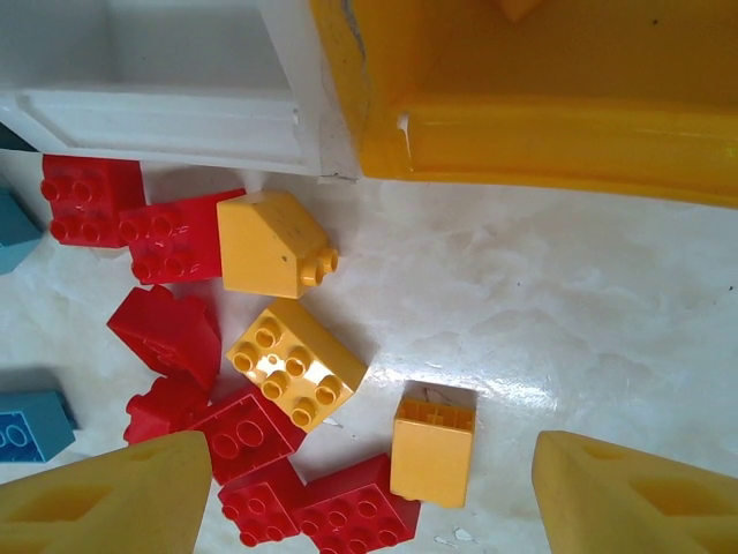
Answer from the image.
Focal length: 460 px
<question>Which side edge of the image, right or left, would the orange-yellow bin at (554, 115) reach if pushed sideways along the longest route out?</question>
<answer>left</answer>
<question>Should a rope on the orange-yellow bin at (554, 115) be pulled rightwards to centre it in the frame?</question>
<answer>no</answer>
